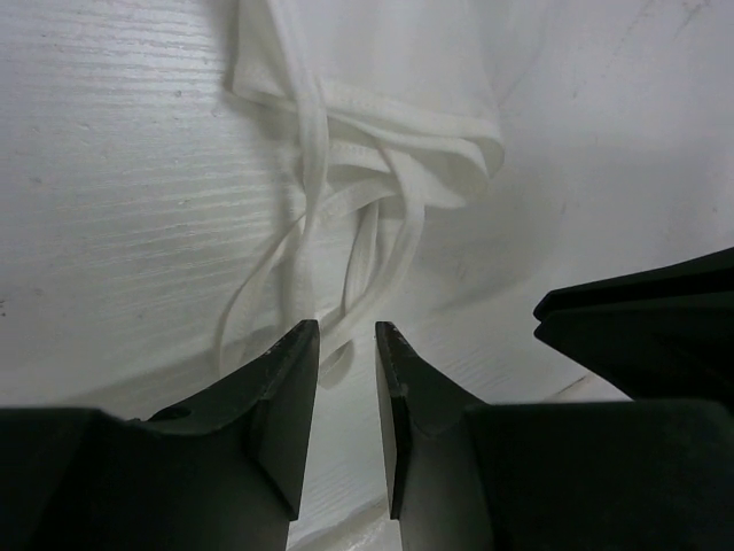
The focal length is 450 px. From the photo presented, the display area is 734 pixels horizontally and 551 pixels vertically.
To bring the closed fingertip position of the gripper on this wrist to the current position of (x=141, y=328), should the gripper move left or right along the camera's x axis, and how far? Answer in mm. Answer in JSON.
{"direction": "left", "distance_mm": 60}

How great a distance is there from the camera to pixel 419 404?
7.9cm

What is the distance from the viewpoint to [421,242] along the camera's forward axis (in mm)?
191

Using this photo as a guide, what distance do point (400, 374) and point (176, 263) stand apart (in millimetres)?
80

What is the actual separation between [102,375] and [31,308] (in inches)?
1.05

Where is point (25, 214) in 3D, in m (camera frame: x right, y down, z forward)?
(-0.085, -0.017, 0.112)

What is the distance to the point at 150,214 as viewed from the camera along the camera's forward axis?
0.13m

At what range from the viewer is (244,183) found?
0.14 m

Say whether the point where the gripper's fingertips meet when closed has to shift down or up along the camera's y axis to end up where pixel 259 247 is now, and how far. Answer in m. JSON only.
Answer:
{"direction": "up", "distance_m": 0.028}

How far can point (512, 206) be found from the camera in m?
0.22

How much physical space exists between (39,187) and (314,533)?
15.9 centimetres

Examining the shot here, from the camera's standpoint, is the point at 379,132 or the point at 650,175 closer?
the point at 379,132

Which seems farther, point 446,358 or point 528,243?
point 528,243

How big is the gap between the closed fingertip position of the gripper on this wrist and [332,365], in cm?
3.1

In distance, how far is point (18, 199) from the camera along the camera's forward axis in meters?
0.11

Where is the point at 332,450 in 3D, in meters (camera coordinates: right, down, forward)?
(-0.011, 0.069, 0.182)

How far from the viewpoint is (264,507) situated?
0.248 feet

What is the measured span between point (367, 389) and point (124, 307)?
0.328ft

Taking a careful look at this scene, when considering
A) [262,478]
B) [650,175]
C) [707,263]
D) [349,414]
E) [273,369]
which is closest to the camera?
[262,478]

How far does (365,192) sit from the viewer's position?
164 millimetres

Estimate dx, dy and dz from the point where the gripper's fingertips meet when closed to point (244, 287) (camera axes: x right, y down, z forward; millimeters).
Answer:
(-33, -15, 0)

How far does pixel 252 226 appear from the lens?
0.483 feet

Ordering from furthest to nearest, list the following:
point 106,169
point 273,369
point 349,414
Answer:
point 349,414
point 106,169
point 273,369

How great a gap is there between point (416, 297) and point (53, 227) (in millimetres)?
133

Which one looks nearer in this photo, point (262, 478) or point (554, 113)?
point (262, 478)

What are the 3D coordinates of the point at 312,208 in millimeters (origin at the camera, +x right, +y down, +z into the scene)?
(-16, -25, 155)

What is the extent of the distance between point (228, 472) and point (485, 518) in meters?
0.04
